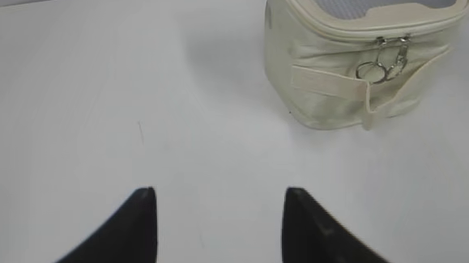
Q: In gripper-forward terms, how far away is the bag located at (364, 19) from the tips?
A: 29 centimeters along the approach axis.
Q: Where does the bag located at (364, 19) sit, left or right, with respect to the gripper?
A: Right!
